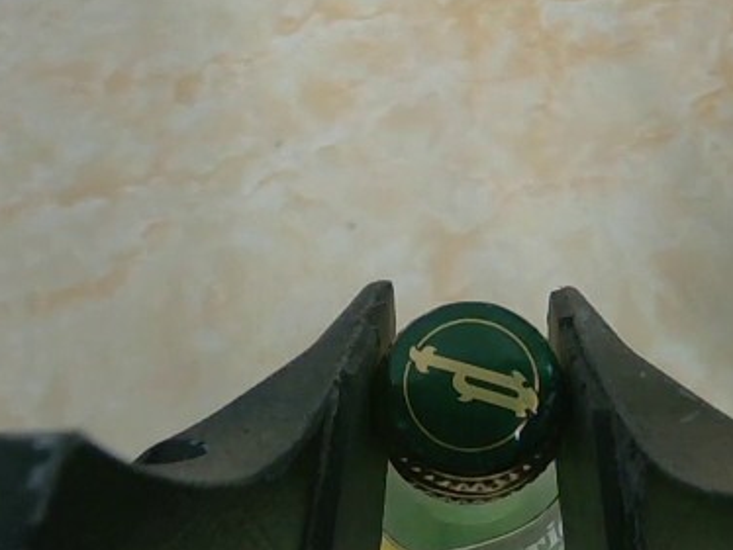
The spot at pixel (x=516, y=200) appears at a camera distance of 0.355 m.
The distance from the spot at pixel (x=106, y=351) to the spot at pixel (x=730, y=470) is 0.338 m.
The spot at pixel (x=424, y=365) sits 0.121 m from the camera.
